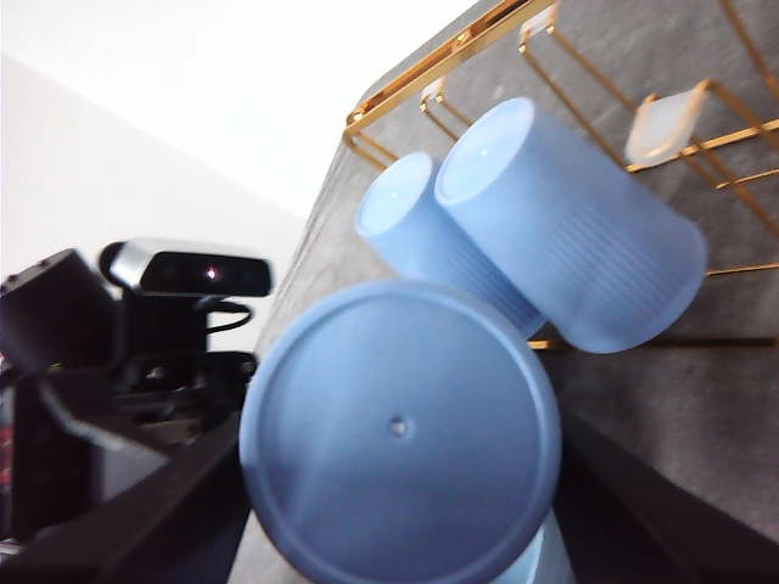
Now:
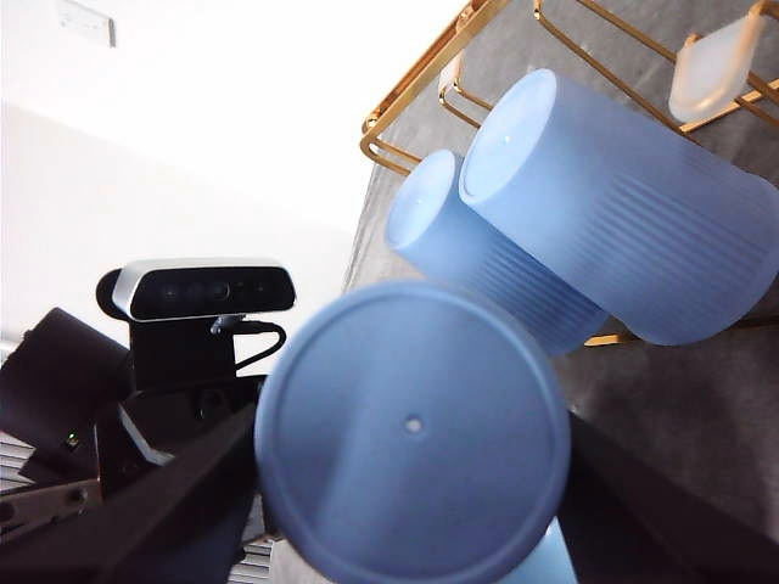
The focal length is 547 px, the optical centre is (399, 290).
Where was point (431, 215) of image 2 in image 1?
[405, 211]
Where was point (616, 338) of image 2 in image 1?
[547, 344]
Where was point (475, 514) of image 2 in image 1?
moved
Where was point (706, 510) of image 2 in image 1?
on the gripper
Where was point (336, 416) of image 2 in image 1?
moved
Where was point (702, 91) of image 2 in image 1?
[654, 143]
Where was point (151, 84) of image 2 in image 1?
[116, 34]
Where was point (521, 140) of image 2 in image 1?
[498, 157]
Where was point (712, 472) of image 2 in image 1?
hidden
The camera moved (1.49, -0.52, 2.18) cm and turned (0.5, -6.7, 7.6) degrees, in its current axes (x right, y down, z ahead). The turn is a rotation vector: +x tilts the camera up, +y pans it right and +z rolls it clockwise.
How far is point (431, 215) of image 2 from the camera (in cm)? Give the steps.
In image 1: (405, 211)
Lens distortion: small
With the camera's turn undone = (405, 211) rotated by (-0.5, 6.7, -7.6) degrees = (459, 211)
Shift in x = 459 - 431 = 28 px
Pixels from centre = 459 - 399 = 60 px
Depth = (focal length × move right - pixels from centre × move ahead) / shift = (547 × 1.49 - 60 × 2.18) / 28 = (815.03 - 130.8) / 28 = 684.23 / 28 = 24.4 cm
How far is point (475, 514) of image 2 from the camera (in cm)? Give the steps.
In image 1: it moved, so can't triangulate
Estimated depth ≈ 9.2 cm
